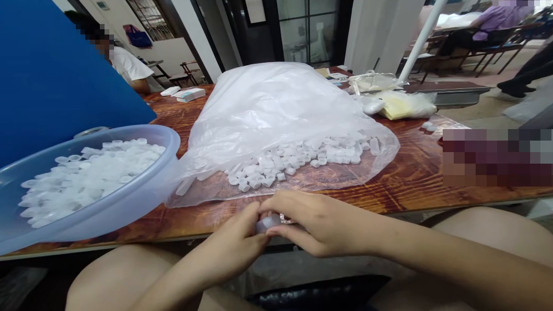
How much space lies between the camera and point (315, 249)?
0.556ft

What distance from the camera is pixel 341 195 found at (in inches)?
11.90

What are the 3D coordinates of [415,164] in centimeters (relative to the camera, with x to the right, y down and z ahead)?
(28.9, 2.3, 33.7)

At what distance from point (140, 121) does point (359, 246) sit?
2.748 ft

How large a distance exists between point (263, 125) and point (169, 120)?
524 mm

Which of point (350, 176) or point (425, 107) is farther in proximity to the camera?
point (425, 107)

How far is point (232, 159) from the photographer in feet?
0.945

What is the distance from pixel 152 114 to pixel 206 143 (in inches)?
22.44

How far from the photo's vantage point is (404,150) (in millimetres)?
373

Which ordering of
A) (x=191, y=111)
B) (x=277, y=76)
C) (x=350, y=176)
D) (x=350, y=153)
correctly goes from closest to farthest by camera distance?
(x=350, y=176) → (x=350, y=153) → (x=277, y=76) → (x=191, y=111)

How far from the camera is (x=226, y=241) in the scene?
0.188 m

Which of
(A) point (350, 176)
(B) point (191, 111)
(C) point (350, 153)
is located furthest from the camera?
(B) point (191, 111)

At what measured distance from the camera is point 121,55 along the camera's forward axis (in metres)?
0.952

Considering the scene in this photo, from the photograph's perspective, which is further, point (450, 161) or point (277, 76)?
point (277, 76)

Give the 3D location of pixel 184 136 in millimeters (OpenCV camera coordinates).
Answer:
(-322, -88, 576)

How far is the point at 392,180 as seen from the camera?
31.2 cm

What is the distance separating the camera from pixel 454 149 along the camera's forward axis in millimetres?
371

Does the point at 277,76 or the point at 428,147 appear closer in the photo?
the point at 428,147

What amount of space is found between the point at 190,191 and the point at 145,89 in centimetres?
128.4

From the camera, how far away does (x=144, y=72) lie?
42.39 inches

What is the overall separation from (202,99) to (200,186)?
0.760 m

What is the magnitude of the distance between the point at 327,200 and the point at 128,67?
152.5cm

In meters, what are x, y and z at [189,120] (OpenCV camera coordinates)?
(-0.361, -0.195, 0.681)
